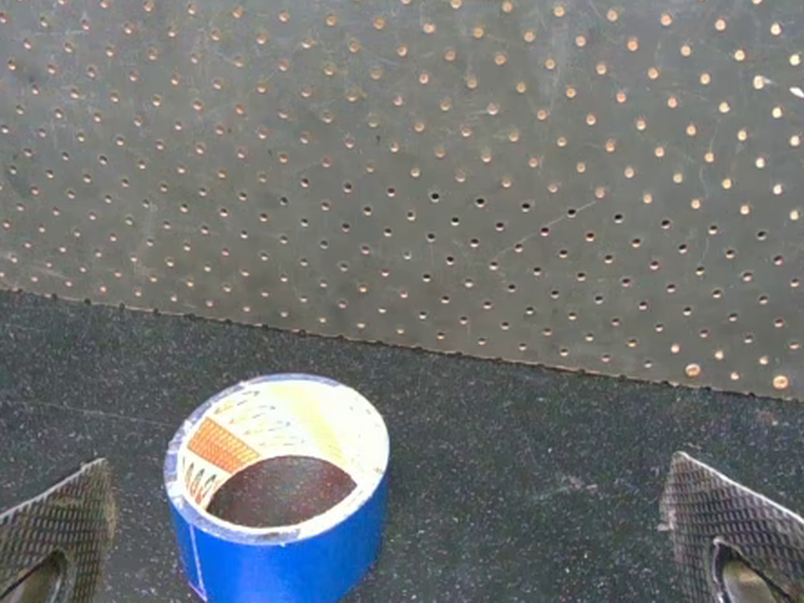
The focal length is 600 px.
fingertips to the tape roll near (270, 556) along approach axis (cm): 6.0
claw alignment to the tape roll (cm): left by 4.2, down by 10.5
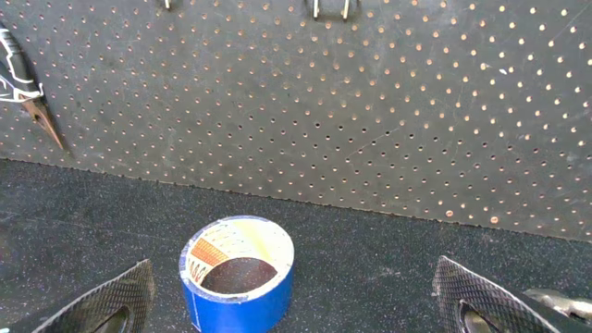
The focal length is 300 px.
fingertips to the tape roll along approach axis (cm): 14.3
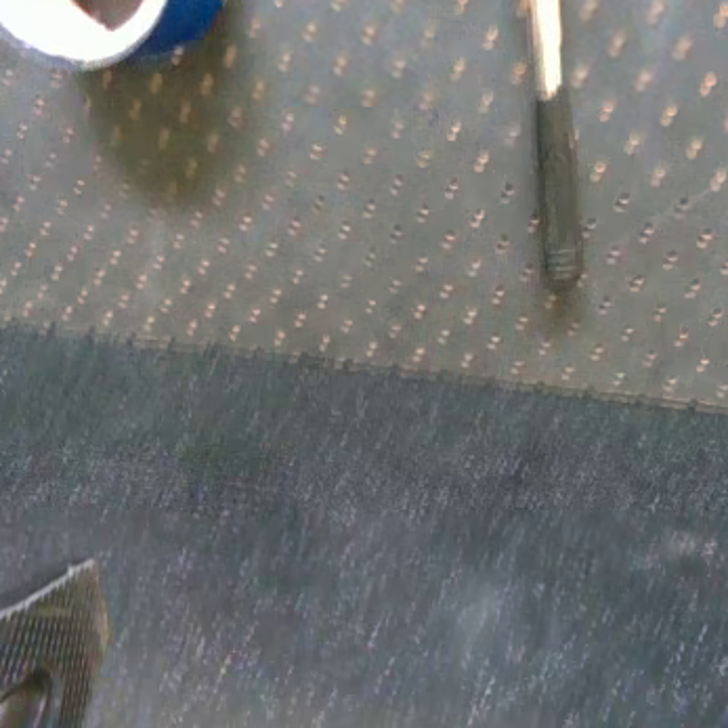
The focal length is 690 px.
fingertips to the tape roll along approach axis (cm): 23.3
